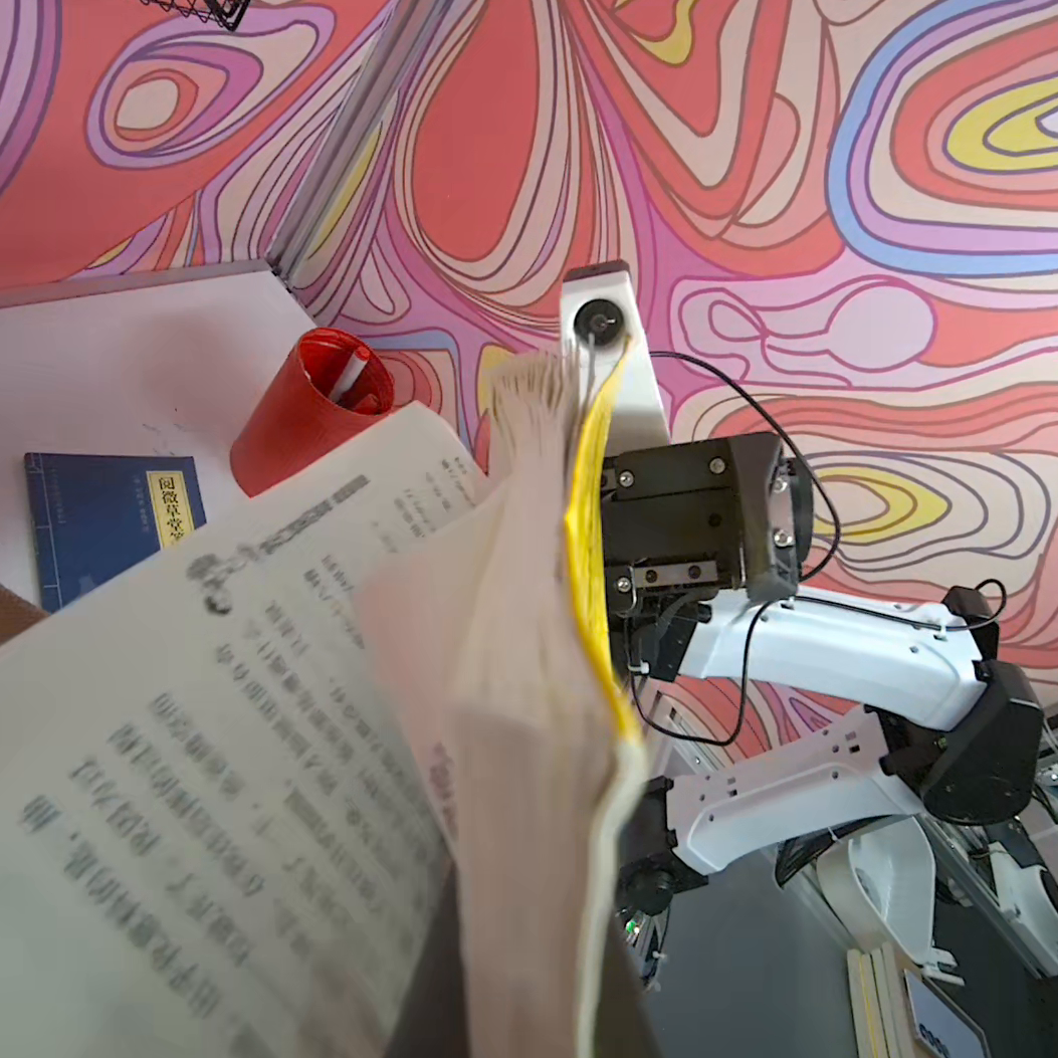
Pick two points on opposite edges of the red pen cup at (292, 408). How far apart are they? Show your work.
Real size ≈ 17.2 cm
Edge pixels: (230, 450), (376, 353)
Size in the image = √((376 − 230)² + (450 − 353)²) = 175 px
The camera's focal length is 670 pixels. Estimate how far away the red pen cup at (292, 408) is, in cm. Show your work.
Distance from the camera = focal length × real size / size in the image = 670 × 17.2 / 175 = 65.9 cm
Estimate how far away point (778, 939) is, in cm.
81.1
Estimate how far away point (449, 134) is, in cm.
79.9
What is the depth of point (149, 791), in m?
0.102
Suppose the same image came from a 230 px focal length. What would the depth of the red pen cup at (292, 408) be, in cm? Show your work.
Distance from the camera = focal length × real size / size in the image = 230 × 17.2 / 175 = 22.6 cm
